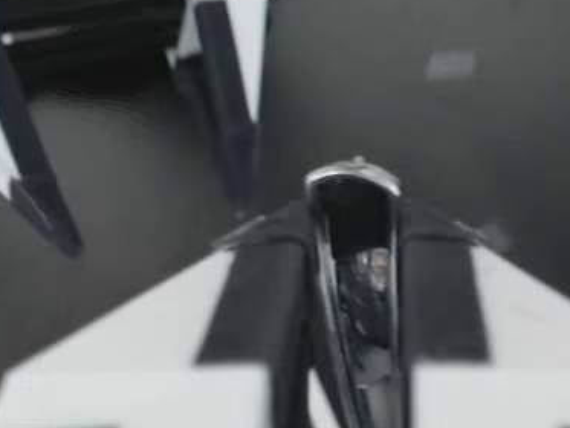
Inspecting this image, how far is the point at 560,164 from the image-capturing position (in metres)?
0.484

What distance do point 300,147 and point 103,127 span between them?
160mm

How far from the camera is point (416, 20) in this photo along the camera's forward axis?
1.985ft

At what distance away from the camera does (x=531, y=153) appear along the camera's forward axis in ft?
1.628

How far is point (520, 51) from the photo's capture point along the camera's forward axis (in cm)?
55.0

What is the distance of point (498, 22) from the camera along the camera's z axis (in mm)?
574

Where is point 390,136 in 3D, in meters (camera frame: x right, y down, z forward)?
(0.059, -0.043, 0.546)

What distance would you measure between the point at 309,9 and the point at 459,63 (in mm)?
136

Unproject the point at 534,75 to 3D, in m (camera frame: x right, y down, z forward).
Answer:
(0.137, -0.076, 0.532)

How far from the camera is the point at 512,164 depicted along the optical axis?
1.630ft

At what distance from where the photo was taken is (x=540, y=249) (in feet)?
1.494

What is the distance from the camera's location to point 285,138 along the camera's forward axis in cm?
58.0

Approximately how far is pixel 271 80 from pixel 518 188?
20.0 cm

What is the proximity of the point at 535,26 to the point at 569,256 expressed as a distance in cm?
17.1

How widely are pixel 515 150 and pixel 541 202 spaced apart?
41mm

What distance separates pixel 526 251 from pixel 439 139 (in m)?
0.097

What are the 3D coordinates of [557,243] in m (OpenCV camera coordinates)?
(0.128, 0.014, 0.453)

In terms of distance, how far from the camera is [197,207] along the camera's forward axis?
1.876 feet
